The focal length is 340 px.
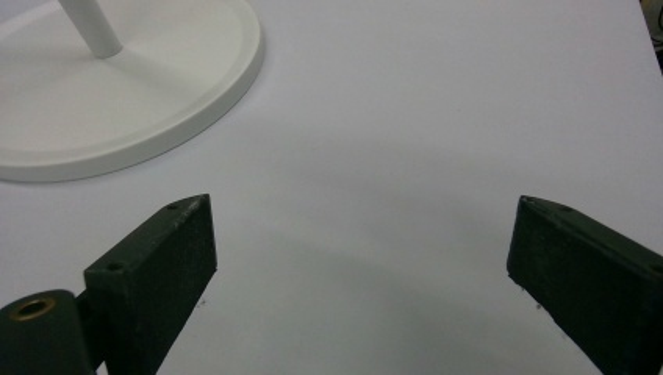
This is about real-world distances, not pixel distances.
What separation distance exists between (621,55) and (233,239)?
0.848ft

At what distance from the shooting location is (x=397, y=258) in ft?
0.456

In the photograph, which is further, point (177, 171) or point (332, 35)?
point (332, 35)

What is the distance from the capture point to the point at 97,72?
0.698 ft

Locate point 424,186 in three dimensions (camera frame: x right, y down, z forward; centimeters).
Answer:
(4.4, 0.0, 16.0)

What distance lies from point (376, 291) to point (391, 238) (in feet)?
0.079

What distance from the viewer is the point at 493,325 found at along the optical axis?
0.122 m

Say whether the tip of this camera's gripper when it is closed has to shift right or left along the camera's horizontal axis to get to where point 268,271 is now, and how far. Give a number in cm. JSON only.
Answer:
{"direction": "left", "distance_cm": 3.4}

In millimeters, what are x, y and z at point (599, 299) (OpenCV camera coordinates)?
(52, 22, 66)

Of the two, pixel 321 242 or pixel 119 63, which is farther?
pixel 119 63

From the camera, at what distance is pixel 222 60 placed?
0.212 meters

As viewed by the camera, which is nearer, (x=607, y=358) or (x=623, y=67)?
(x=607, y=358)

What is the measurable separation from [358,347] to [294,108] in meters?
0.131

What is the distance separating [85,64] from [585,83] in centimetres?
31.0

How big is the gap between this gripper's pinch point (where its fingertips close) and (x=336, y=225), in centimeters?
3.9

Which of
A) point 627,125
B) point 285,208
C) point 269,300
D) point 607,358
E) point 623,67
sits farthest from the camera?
point 623,67

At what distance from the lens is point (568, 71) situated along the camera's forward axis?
0.206m

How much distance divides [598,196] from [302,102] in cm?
15.5

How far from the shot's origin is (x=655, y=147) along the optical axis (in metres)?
0.168

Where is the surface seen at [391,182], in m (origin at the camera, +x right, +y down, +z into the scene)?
(0.029, -0.002, 0.162)

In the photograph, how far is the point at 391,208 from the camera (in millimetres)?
153

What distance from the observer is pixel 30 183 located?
170 millimetres

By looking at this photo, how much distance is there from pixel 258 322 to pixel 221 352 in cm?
1.6

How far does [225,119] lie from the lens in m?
0.192

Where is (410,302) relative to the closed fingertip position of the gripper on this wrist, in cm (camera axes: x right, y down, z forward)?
(2.1, 3.7, 1.6)

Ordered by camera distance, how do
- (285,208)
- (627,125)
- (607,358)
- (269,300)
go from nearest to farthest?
1. (607,358)
2. (269,300)
3. (285,208)
4. (627,125)

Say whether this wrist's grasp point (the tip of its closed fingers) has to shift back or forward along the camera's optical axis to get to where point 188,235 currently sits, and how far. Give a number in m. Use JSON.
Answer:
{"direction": "back", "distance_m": 0.034}
